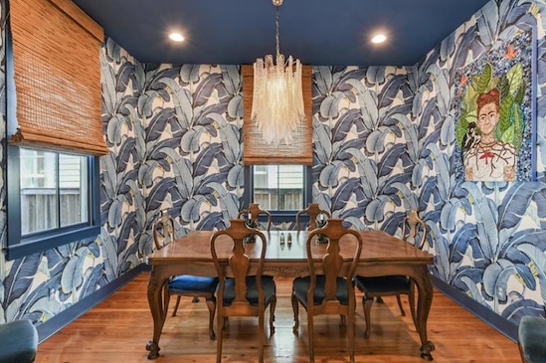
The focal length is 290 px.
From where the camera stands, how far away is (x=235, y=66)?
3971 mm

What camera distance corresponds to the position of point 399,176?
3.95 metres

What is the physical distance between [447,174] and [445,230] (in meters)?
0.63

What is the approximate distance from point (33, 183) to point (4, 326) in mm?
1300

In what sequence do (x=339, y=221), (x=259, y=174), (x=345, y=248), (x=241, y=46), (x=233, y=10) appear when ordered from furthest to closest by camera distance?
(x=259, y=174) > (x=241, y=46) > (x=233, y=10) > (x=345, y=248) > (x=339, y=221)

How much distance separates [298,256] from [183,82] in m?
3.02

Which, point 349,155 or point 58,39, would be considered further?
point 349,155

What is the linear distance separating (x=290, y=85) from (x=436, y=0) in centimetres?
153

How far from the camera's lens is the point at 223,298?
78.9 inches

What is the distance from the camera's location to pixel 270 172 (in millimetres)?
4094

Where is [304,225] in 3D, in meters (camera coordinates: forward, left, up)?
(3.98, -0.45, -0.61)

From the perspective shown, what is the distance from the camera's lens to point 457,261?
293 centimetres

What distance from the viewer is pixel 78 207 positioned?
9.56ft

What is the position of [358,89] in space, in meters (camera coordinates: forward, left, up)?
(3.96, -1.19, 1.28)

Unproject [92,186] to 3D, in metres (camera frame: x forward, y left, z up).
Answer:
(3.01, 1.85, -0.05)

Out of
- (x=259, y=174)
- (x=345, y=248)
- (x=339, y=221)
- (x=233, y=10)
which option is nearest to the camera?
(x=339, y=221)

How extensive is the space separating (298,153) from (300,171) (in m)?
0.31

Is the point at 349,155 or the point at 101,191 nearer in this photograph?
the point at 101,191

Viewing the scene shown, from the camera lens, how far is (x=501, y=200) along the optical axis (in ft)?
7.78

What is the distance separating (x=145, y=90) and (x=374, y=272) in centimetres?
366

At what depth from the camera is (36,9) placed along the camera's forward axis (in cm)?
226

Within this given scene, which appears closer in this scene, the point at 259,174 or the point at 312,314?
the point at 312,314

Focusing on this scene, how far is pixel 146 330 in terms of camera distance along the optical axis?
2.47m
